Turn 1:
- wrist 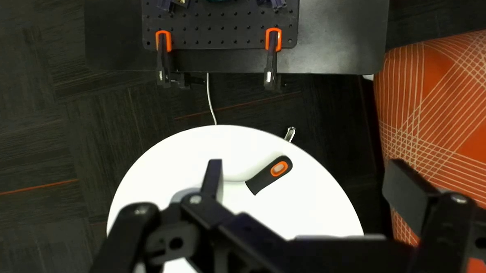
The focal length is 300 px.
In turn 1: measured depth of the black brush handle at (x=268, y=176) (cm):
60.3
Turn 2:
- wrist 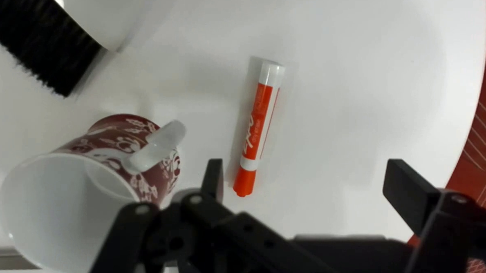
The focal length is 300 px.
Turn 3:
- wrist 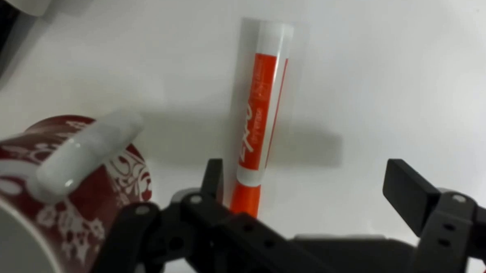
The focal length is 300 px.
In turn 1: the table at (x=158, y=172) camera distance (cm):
68.1
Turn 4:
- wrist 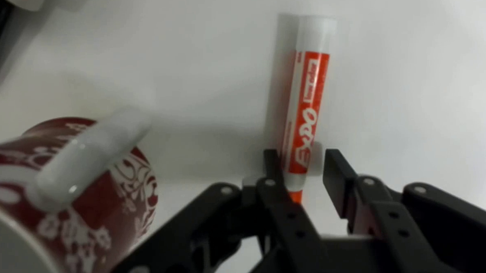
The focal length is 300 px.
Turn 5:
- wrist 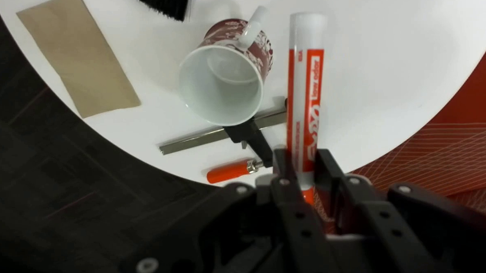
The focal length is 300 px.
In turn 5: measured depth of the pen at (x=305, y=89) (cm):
15.1
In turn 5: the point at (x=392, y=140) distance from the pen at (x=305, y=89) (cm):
32.4
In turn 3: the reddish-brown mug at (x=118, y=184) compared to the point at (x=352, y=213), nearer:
reddish-brown mug at (x=118, y=184)
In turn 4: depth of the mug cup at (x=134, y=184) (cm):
15.7
